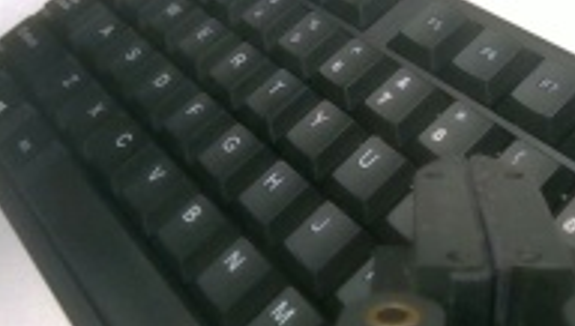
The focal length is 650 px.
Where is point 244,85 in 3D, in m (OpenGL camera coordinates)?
(-0.011, 0.021, -0.182)

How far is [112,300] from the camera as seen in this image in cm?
16.0

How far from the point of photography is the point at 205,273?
151 millimetres

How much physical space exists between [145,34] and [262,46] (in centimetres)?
4.6

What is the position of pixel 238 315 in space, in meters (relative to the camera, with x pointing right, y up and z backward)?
(-0.010, -0.033, -0.144)

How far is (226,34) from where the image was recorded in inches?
7.73

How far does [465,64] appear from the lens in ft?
0.504

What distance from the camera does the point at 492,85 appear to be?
148mm

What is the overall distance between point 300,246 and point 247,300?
0.016 m

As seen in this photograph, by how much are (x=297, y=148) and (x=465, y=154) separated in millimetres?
41

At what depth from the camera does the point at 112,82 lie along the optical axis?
20.7 centimetres

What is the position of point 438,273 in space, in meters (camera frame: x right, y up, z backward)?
(0.017, -0.013, -0.072)

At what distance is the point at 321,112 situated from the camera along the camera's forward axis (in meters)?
0.163

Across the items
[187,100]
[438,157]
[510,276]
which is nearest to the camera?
[510,276]

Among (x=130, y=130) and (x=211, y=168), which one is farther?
(x=130, y=130)

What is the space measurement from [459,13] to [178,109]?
0.266ft

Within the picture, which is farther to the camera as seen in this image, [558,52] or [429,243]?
[558,52]

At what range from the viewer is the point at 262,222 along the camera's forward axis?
5.98 inches

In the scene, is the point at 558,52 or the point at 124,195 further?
the point at 124,195

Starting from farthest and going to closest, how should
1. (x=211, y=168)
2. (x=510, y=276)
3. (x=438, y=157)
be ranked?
(x=211, y=168) > (x=438, y=157) > (x=510, y=276)

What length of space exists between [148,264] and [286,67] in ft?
0.213

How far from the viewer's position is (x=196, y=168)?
0.572 ft

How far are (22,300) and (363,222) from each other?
104 mm
